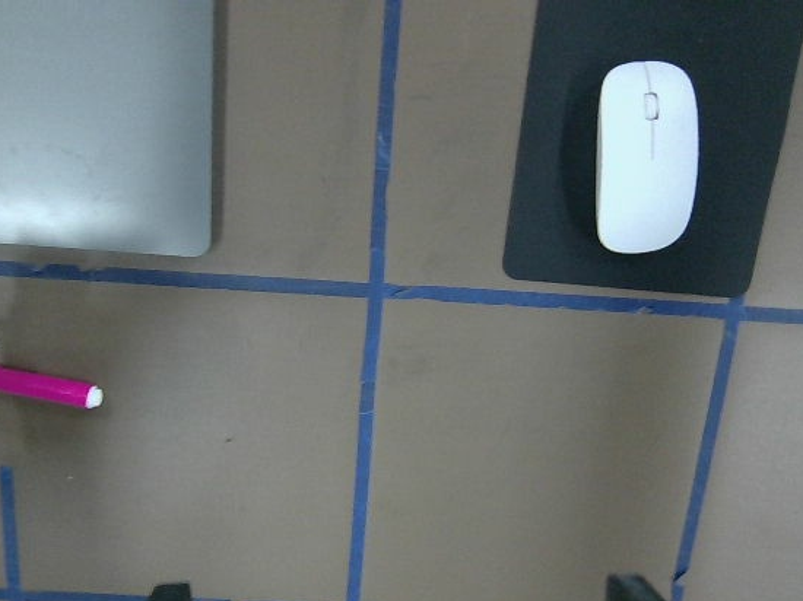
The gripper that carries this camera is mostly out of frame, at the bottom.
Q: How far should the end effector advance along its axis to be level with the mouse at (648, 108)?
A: Close to 25.6 cm.
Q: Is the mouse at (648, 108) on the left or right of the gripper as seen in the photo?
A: From what I can see, right.
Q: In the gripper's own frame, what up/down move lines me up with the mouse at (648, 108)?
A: Shift 17.2 cm up.
